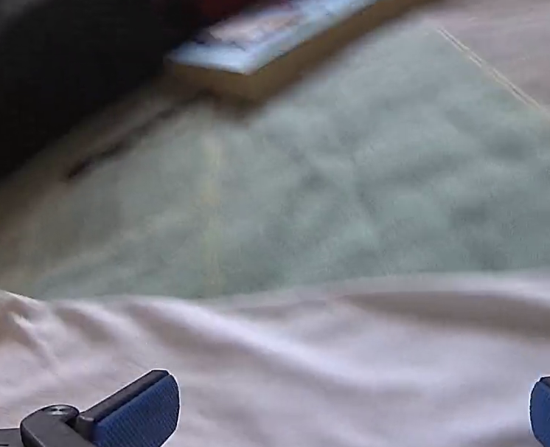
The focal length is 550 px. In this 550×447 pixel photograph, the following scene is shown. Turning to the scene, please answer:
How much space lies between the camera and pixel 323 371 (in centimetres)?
19.0

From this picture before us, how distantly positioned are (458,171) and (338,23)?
0.769 feet

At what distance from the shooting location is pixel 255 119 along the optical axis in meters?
0.391

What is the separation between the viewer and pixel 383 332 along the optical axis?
0.632ft

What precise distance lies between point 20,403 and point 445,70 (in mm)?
318

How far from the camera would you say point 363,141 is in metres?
0.306

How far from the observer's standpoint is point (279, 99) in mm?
404

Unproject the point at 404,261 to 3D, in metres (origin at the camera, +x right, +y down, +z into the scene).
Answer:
(0.052, 0.015, 0.218)

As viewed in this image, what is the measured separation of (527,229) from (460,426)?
0.295ft

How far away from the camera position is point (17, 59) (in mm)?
474

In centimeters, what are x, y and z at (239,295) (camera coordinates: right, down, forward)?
(-1.6, 3.2, 24.4)

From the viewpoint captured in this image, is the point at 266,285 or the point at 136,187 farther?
the point at 136,187

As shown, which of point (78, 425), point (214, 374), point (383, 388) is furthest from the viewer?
point (214, 374)

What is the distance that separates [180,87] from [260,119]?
0.177 m

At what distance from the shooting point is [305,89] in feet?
1.303

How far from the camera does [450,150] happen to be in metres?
0.265

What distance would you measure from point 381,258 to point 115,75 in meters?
0.421

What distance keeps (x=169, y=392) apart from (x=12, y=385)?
17.7cm

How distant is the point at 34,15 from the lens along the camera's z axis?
1.490ft

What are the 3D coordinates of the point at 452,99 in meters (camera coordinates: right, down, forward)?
(0.102, -0.074, 0.304)

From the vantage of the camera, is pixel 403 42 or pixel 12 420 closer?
pixel 12 420

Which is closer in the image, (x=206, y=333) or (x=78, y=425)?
(x=78, y=425)

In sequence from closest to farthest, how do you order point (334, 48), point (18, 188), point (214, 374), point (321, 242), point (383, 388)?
point (383, 388) < point (214, 374) < point (321, 242) < point (334, 48) < point (18, 188)
